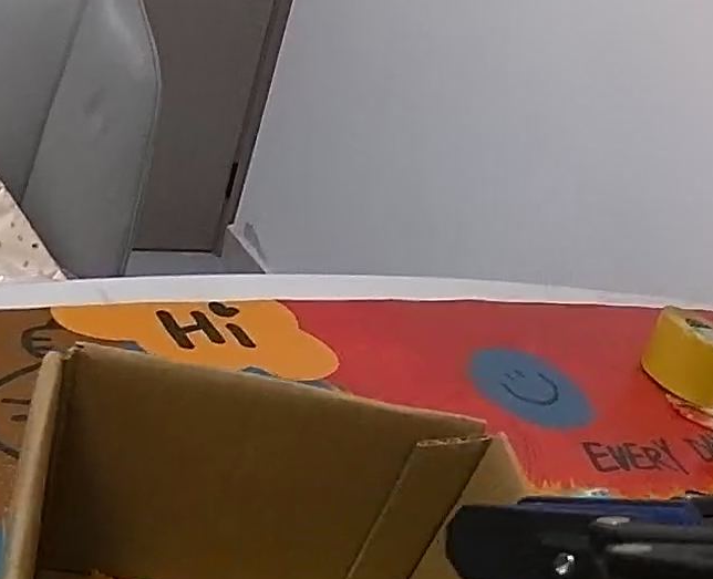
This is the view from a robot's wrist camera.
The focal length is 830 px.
[request] Where along the depth axis is the cardboard box seen at <251, 461>, counting from the camera?
a: 59 cm
b: 270 cm
c: 126 cm
d: 28 cm
[reply] d: 28 cm
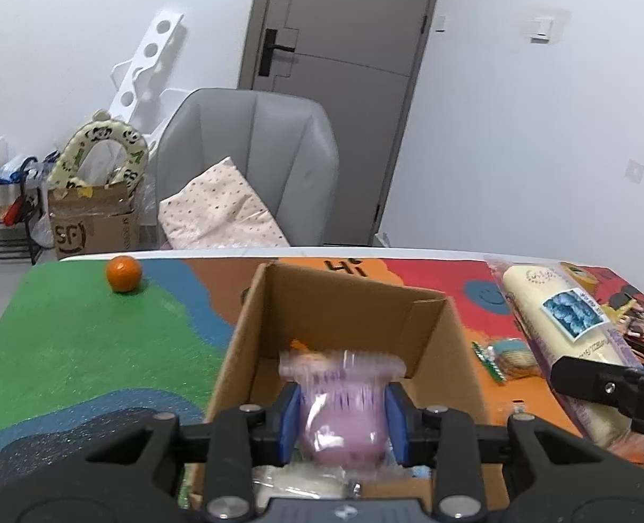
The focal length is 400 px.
[request] Where along the depth axis is the orange seen at <124, 273>, counting from the camera?
a: 25 cm
b: 40 cm
c: 16 cm
[reply] b: 40 cm
